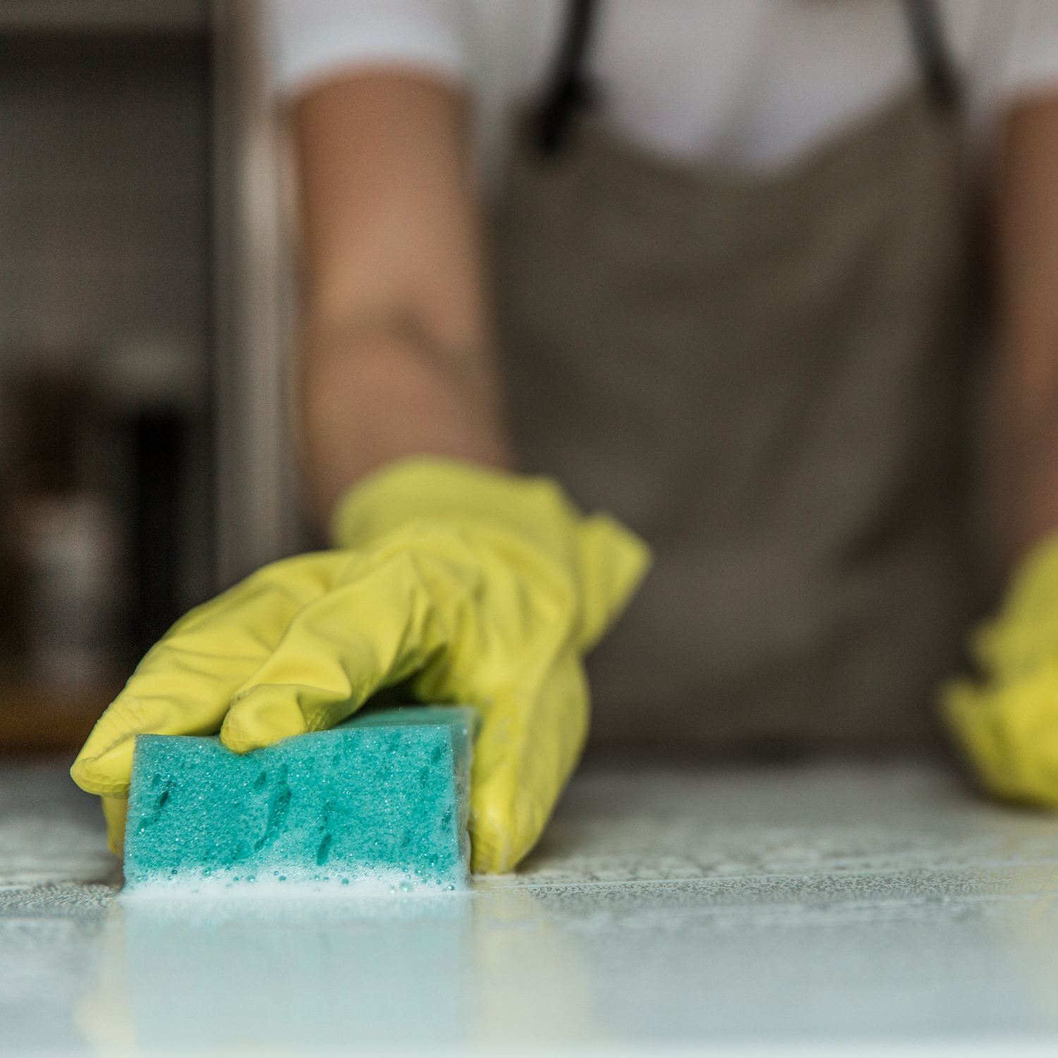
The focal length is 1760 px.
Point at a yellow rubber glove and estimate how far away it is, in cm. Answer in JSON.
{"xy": [402, 620], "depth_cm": 43.5}
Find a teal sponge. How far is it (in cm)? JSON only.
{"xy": [306, 807], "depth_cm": 38.7}
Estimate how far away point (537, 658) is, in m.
0.474
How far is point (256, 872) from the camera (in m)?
0.390
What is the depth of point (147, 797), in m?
0.386
